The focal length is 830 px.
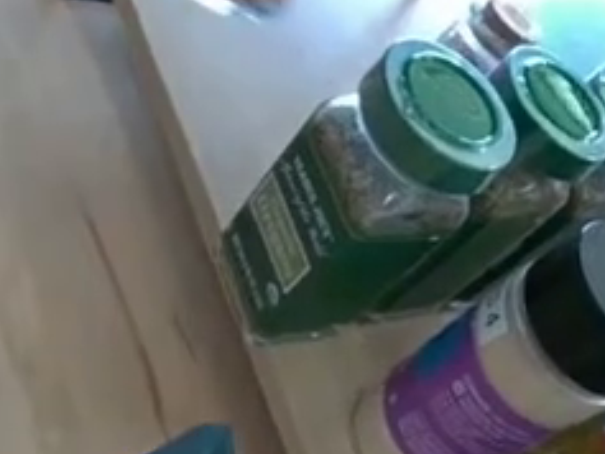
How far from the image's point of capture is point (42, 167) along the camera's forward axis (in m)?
0.341

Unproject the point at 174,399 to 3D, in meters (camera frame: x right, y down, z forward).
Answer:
(-0.047, 0.065, 0.309)

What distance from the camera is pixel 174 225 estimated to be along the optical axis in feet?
1.168

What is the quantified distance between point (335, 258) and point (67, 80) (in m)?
0.183

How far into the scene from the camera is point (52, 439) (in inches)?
10.97

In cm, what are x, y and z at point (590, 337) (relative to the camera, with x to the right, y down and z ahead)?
(7.5, 2.9, 20.7)

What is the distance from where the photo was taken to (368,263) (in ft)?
0.817

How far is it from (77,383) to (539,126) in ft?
0.585

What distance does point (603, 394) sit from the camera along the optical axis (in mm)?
216

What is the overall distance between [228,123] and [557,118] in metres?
0.138

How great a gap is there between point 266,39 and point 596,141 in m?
0.174

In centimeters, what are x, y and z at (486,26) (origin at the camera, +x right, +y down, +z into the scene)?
(8.4, -8.9, 37.9)

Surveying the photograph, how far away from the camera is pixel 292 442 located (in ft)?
0.906

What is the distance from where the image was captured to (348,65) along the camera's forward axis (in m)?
0.403

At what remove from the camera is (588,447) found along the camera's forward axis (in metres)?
0.321

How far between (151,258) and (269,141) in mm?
67

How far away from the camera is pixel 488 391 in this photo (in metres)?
0.231

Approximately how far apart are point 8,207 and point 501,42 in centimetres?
22.0
